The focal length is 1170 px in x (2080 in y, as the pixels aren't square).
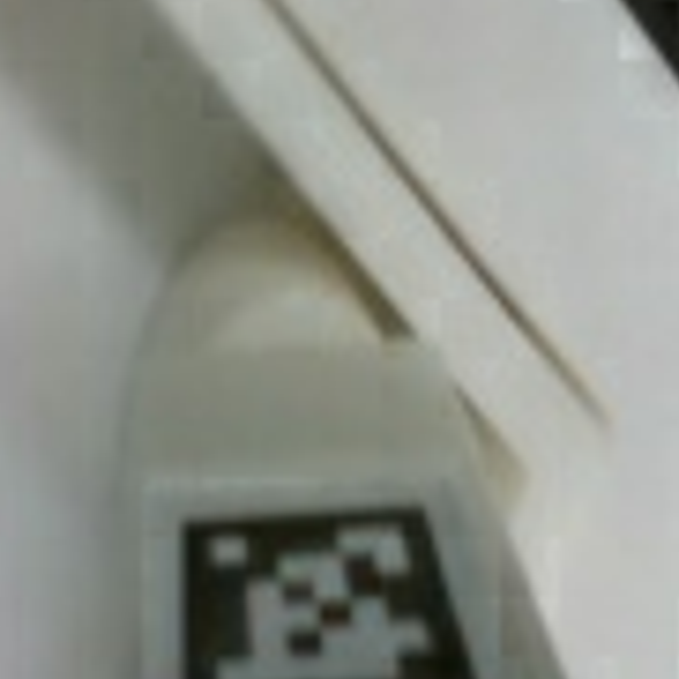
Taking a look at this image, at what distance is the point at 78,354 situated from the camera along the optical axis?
0.469 ft

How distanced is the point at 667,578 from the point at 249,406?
5.5 cm

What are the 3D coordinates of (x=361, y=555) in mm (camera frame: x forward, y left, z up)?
(88, -2, -9)

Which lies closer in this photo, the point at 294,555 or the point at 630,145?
the point at 294,555

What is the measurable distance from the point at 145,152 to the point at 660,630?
0.221 ft

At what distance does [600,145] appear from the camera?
4.92 inches

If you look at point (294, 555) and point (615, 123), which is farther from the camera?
point (615, 123)

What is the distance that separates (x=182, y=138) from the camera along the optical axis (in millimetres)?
142

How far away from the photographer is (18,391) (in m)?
0.142

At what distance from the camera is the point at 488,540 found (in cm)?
8.9

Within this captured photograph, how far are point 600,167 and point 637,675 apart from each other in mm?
33

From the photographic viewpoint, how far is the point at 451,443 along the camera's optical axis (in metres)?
0.098

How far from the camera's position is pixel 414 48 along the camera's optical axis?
120 millimetres

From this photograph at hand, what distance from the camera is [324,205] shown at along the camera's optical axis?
120 mm

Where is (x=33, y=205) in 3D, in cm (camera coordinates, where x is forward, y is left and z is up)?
(14.0, 3.7, 0.9)

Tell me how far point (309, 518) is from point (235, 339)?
0.116 ft

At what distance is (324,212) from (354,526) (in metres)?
0.034

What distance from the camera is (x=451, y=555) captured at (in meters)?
0.088

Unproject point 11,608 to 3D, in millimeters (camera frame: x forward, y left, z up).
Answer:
(145, 41, -19)

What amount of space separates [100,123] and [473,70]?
46 mm

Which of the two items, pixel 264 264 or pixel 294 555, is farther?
pixel 264 264
